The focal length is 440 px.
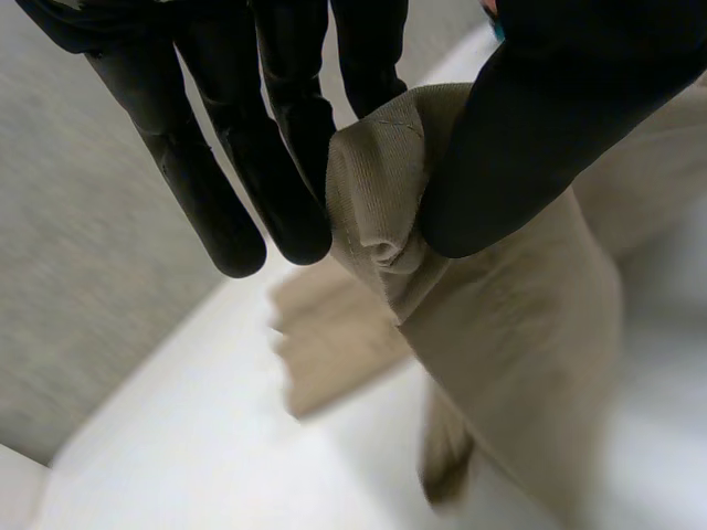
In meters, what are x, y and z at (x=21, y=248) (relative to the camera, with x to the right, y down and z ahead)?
(-0.514, -0.030, 0.663)

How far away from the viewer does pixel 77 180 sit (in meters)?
0.68

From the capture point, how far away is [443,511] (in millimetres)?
248

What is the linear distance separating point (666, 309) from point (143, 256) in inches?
29.42

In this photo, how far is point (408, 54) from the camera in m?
0.87

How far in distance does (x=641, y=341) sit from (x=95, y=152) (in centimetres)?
75.5

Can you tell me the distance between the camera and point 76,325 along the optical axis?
2.391 feet

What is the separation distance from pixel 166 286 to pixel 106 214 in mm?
158

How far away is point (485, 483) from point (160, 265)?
2.248 feet

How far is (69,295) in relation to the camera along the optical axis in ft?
2.33

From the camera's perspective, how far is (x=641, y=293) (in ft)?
0.85

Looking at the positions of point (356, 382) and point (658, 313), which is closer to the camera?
point (658, 313)

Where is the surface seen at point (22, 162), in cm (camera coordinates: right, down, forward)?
(-49.3, -15.8, 63.9)

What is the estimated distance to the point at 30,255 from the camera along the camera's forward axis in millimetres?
671

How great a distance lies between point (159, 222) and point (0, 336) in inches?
11.75

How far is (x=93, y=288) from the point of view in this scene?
0.73m

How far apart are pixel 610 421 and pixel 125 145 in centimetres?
74.7

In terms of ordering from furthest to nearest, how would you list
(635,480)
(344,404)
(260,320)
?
(260,320) → (344,404) → (635,480)

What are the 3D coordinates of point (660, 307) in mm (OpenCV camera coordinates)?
(176, 22, 248)

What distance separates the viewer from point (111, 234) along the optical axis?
71.9cm

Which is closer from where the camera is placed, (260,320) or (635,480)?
(635,480)

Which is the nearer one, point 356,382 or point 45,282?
point 356,382

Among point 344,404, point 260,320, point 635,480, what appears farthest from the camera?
point 260,320
